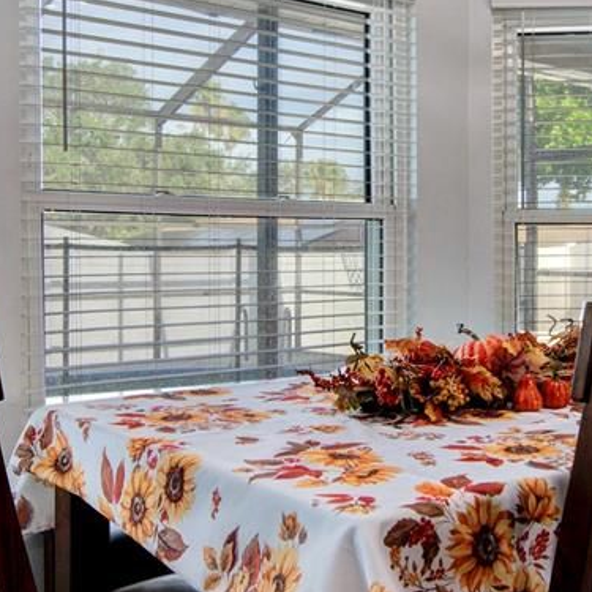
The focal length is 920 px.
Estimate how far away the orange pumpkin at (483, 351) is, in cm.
201.4
